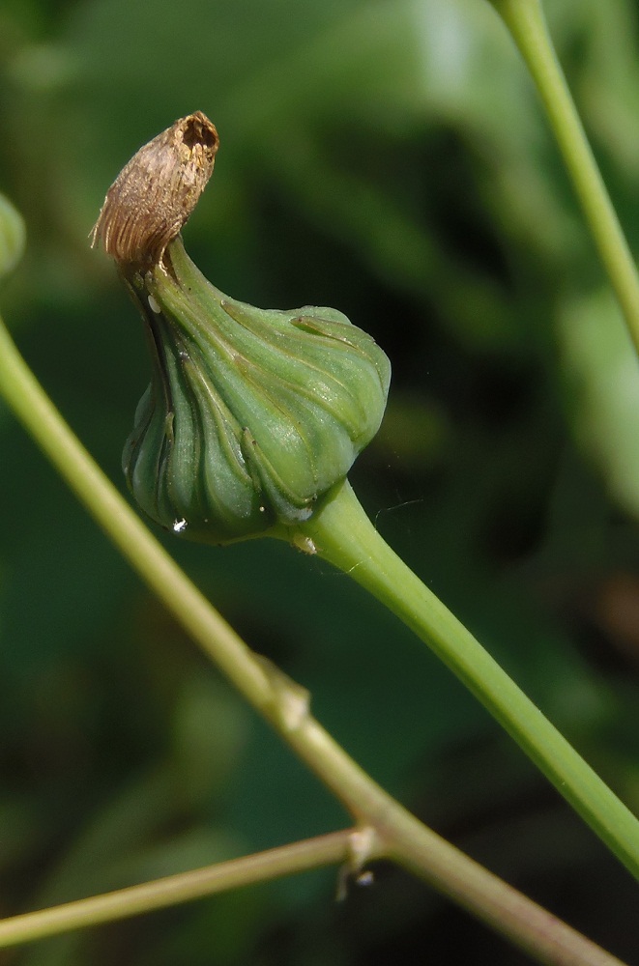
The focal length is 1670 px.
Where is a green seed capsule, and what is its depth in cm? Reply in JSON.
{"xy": [227, 370], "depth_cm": 5.9}
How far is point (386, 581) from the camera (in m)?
0.060
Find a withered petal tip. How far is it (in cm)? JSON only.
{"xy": [158, 192], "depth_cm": 5.6}
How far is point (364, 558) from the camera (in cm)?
6.1
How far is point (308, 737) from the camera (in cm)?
6.5
